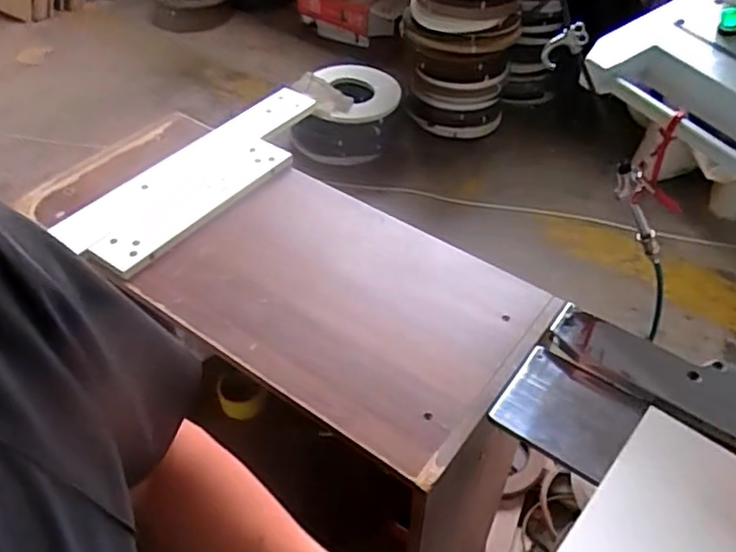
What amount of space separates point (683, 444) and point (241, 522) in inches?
19.80

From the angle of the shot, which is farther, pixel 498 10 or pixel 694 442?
pixel 498 10

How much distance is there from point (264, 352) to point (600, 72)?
57.2 cm

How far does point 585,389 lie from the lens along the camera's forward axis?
0.807 meters

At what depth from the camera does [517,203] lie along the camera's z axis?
99.87 inches

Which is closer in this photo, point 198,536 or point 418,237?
point 198,536

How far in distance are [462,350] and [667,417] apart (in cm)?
25.4

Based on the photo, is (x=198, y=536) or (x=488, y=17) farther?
(x=488, y=17)

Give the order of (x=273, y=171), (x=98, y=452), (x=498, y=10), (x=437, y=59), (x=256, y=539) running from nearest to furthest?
(x=98, y=452) < (x=256, y=539) < (x=273, y=171) < (x=498, y=10) < (x=437, y=59)

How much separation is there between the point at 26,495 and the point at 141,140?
106.7cm

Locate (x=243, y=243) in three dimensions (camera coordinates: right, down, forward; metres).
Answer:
(-0.193, -0.050, 1.005)

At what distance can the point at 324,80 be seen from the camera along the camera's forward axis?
106.88 inches

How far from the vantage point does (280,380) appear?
0.811m

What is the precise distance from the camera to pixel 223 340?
33.77 inches

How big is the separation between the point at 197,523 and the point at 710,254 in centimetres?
230.0

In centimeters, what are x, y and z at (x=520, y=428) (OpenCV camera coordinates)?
(18.2, 18.1, 76.3)

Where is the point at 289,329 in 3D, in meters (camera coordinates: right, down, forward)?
(-0.106, 0.073, 0.874)

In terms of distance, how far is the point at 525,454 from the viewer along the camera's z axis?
1626 millimetres

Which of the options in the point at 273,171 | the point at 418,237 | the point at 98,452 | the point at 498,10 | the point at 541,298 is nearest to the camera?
the point at 98,452

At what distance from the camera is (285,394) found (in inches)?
31.43

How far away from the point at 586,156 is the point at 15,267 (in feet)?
9.066

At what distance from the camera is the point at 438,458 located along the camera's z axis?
73.1cm

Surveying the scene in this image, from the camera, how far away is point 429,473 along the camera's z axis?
0.721 m
